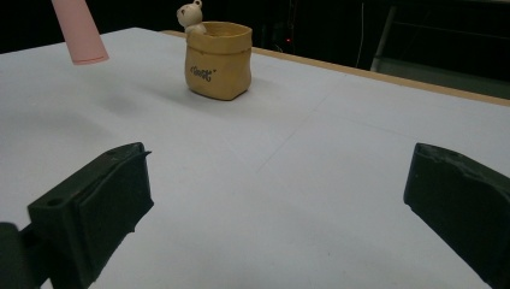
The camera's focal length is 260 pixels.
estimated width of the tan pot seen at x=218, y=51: 7.7cm
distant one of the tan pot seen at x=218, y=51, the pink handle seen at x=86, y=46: the tan pot
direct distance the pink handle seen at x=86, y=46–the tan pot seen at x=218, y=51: 12.6cm
